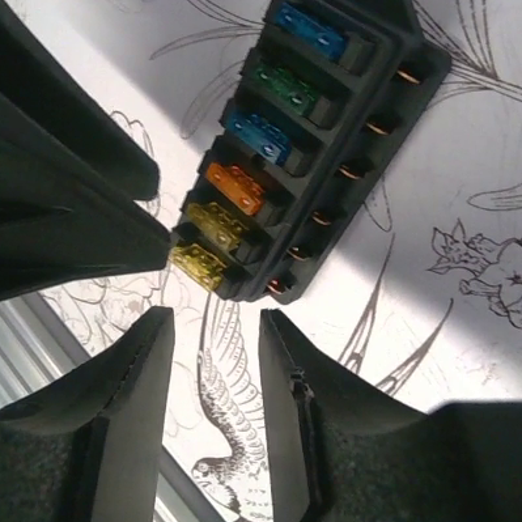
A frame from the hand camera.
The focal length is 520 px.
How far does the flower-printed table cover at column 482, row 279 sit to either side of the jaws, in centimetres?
It comes to 8.0 cm right.
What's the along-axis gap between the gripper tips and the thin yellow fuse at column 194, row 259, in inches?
Around 1.0 in forward.
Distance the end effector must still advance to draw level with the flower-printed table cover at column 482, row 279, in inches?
0.3 in along the approach axis.
